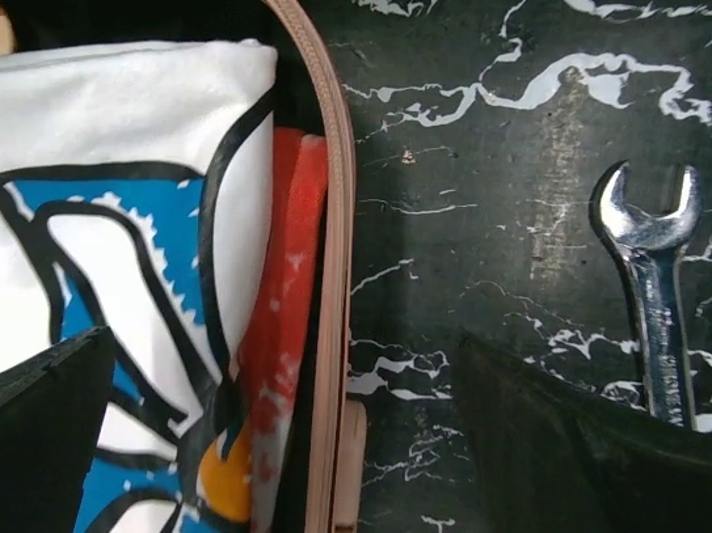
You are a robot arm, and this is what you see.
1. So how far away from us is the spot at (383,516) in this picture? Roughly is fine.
29 cm
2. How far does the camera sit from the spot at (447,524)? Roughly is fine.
29 cm
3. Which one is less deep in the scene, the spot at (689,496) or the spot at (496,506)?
the spot at (689,496)
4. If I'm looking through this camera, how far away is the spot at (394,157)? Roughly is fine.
28 cm
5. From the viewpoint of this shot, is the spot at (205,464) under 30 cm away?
yes
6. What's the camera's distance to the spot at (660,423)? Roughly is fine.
10 cm
